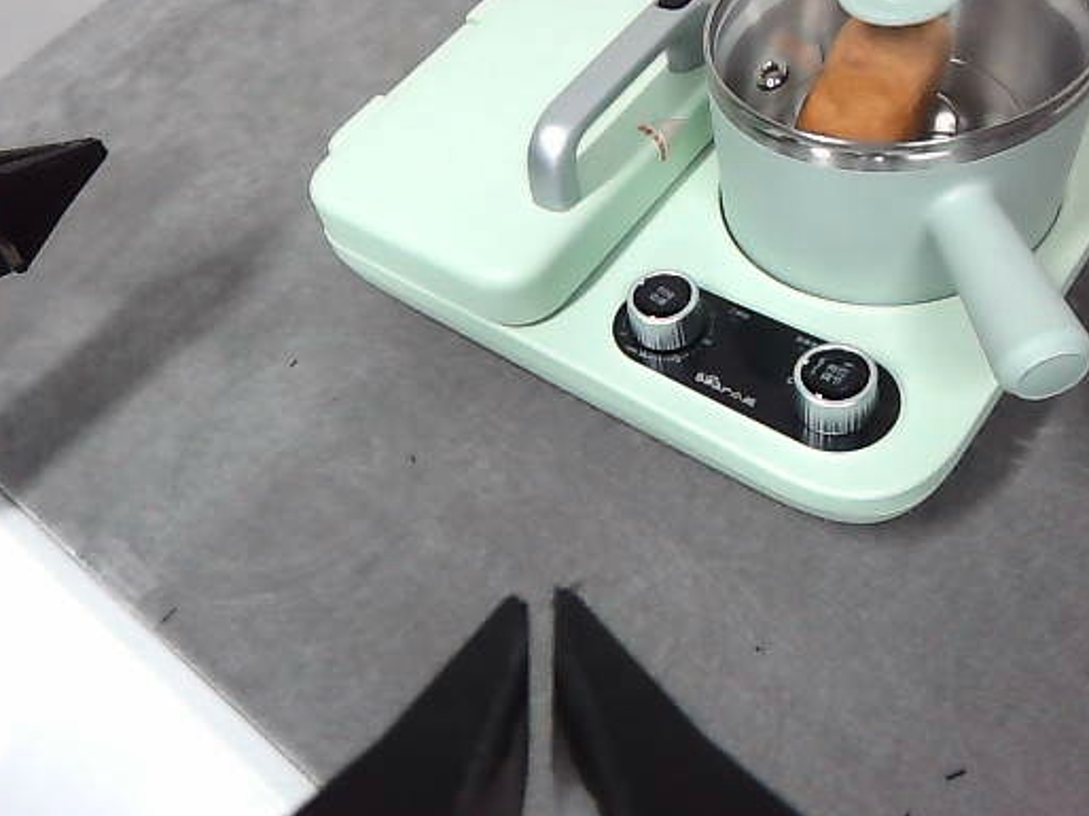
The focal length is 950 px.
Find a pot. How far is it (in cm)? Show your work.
Pixel: (945, 215)
Opposite edges: (714, 135), (1073, 158)
Apparent size = √((1073 − 714)² + (158 − 135)²) = 360 px
Actual size ≈ 14.1 cm
Distance from the camera = focal length × actual size ÷ apparent size = 950 × 14.1 ÷ 360 = 37.2 cm
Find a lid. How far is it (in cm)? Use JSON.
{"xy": [422, 193], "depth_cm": 48.6}
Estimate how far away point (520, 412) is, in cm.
49.9
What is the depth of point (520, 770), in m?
0.109
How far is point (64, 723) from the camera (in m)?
0.454
